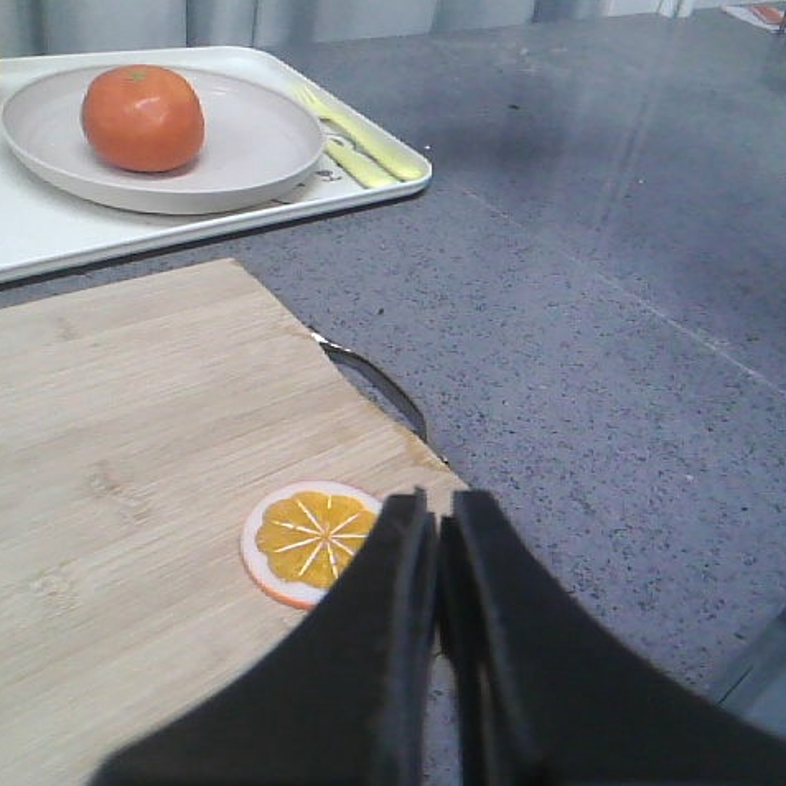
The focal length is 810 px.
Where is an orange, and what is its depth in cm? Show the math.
Pixel: (142, 112)
Opposite edges: (142, 65), (142, 172)
Span in pixels = 172 - 65 = 107 px
Actual span: about 6.3 cm
Depth = focal length * actual span / span in pixels = 810 * 6.3 / 107 = 47.7 cm
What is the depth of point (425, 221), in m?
0.545
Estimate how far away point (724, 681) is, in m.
0.311
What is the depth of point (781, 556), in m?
0.357
